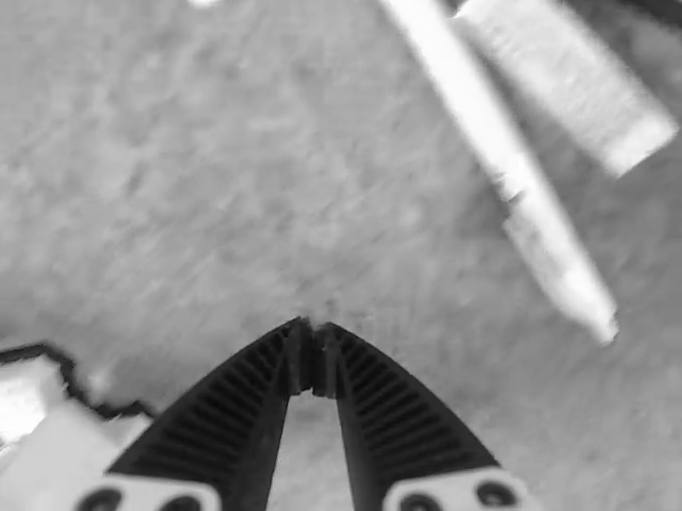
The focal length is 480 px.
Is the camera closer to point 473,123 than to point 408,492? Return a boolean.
false

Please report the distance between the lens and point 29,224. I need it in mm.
191 millimeters

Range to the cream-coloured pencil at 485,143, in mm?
136 millimeters

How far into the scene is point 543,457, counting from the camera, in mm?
216 millimeters

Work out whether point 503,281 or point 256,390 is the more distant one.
point 503,281

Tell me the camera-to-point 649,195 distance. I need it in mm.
147 millimeters

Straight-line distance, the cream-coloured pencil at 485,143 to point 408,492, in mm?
96 millimeters

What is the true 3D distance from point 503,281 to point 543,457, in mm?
99 millimeters

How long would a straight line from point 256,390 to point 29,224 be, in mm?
145 millimeters

